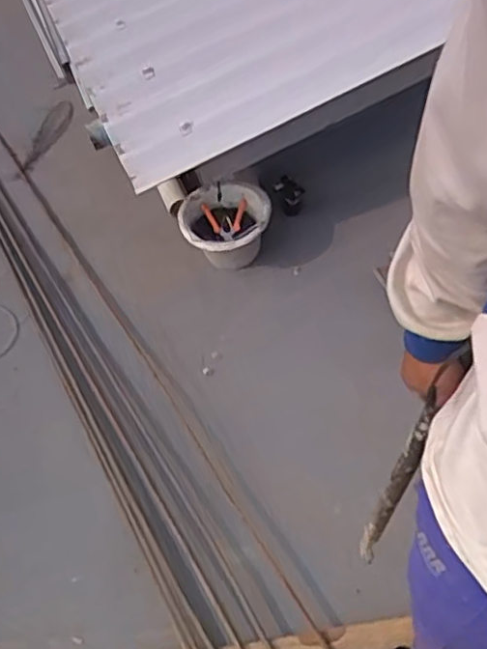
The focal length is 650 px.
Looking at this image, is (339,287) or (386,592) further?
(339,287)

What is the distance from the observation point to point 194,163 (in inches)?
61.57

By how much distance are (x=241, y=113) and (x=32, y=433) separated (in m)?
0.961

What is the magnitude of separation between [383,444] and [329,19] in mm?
1151

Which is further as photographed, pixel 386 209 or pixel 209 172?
pixel 386 209

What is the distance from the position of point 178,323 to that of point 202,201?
36.0 cm

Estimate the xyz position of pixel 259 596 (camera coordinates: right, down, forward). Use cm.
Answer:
(3.1, 51.9, 127.9)

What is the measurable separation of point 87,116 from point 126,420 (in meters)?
1.352

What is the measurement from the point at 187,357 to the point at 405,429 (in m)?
0.544

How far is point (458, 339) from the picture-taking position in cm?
57.3

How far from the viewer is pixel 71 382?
157.6 cm

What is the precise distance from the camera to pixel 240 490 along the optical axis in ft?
4.639

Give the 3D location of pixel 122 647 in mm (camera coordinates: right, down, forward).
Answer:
(-222, 590, 1228)

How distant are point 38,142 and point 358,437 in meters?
1.491

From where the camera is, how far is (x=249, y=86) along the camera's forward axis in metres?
1.673

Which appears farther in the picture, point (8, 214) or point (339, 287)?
point (8, 214)

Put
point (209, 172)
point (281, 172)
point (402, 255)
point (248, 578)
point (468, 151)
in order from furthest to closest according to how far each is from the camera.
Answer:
point (281, 172) > point (209, 172) > point (248, 578) > point (402, 255) > point (468, 151)

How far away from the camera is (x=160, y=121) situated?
1676mm

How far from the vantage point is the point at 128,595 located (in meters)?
1.275

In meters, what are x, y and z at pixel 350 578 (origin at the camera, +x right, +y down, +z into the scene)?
(0.213, 0.505, 1.326)

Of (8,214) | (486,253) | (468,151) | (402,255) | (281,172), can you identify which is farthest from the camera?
(8,214)

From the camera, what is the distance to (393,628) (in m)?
1.209

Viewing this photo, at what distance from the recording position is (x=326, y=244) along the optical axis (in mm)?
1843
